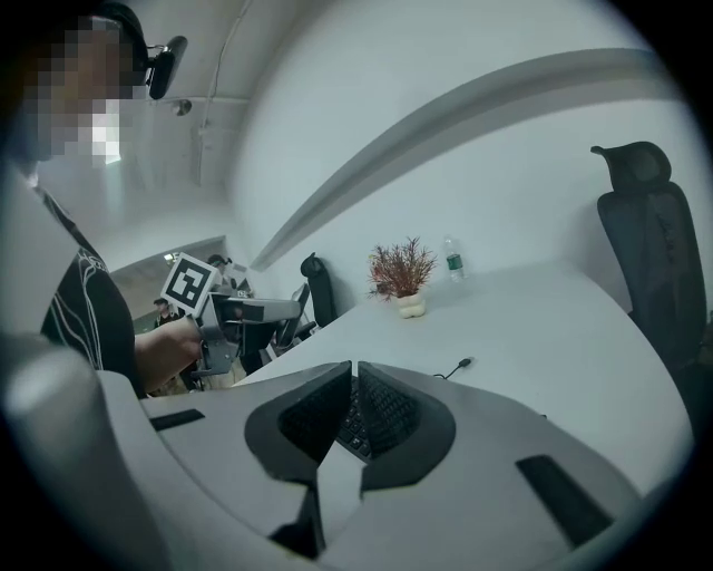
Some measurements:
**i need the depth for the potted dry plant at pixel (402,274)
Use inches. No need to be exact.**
~21 inches

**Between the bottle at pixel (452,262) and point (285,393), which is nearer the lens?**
point (285,393)

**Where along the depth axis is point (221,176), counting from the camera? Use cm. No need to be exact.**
~206 centimetres

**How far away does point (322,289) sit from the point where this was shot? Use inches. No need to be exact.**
~50 inches

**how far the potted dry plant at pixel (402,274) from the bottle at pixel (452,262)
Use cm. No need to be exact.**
~33 centimetres

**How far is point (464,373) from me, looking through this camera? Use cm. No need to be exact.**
~26 centimetres

